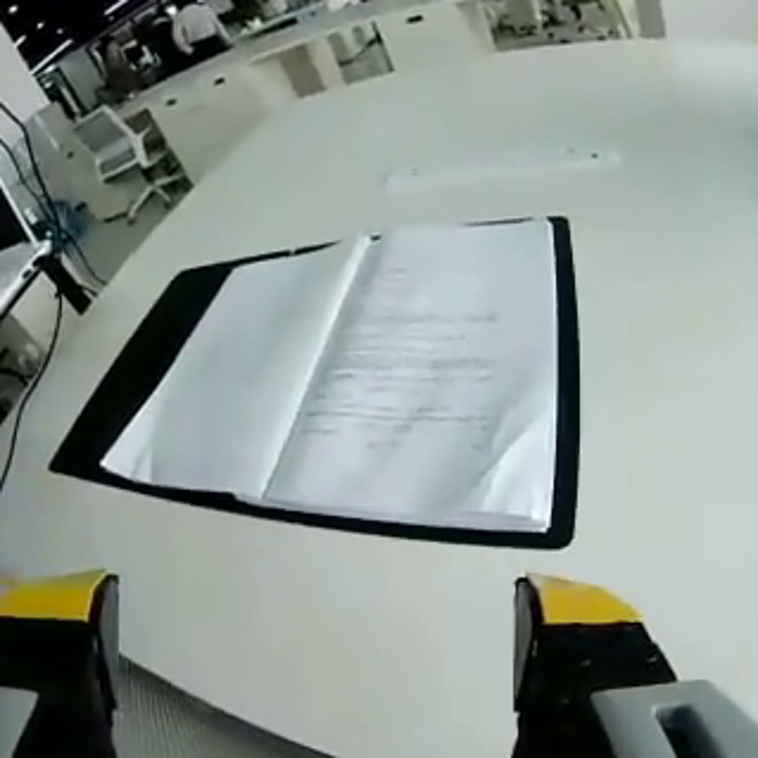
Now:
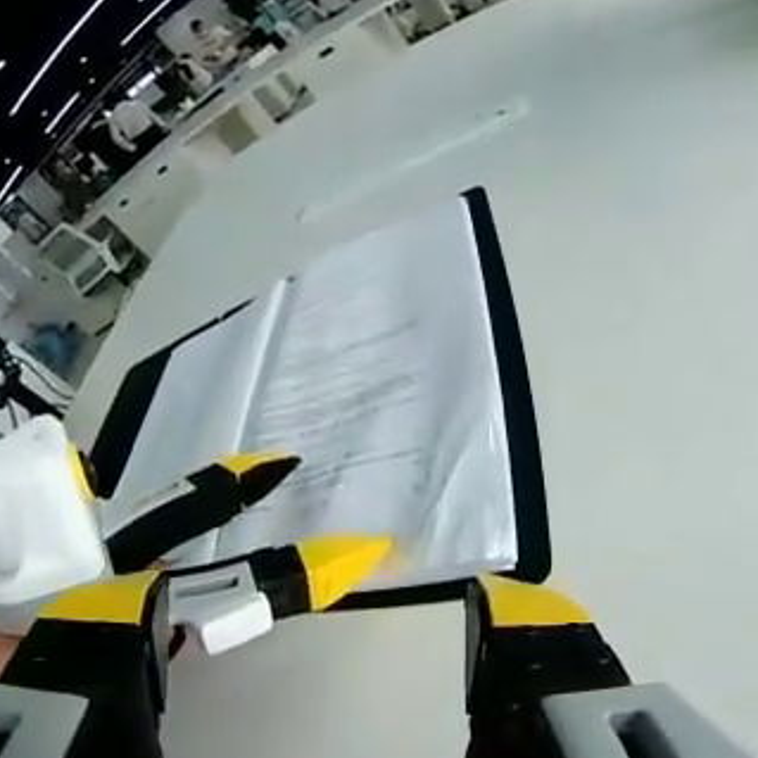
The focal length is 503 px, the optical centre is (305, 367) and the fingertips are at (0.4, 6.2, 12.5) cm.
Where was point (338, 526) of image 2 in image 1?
[404, 465]
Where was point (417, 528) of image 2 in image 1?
[473, 481]
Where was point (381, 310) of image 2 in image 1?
[465, 296]
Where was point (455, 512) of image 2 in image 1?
[508, 477]
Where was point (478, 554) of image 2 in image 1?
[525, 513]
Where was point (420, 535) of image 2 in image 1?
[475, 487]
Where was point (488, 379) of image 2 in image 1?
[550, 381]
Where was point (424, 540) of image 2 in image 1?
[478, 492]
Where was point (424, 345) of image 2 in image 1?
[500, 338]
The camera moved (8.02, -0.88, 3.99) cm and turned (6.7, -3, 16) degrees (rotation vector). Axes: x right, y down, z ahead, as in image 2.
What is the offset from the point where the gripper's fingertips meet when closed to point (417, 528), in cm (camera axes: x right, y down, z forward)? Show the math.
Same point in image 1: (473, 481)
Lens distortion: too large to triangulate
Estimated depth ~ 21.9 cm
Right of the camera ~ 5.1 cm
Down from the camera ~ 7.4 cm
Offset = (right, down, depth) - fingertips = (5.1, 7.4, 21.9) - (0.4, 6.2, 12.5) = (4.7, 1.2, 9.4) cm
Between the fingers? no
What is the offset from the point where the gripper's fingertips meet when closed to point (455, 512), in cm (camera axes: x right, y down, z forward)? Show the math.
Same point in image 1: (508, 477)
Lens distortion: too large to triangulate
Estimated depth ~ 21.1 cm
Right of the camera ~ 6.7 cm
Down from the camera ~ 6.5 cm
Offset = (right, down, depth) - fingertips = (6.7, 6.5, 21.1) - (0.4, 6.2, 12.5) = (6.3, 0.3, 8.6) cm
Between the fingers? no
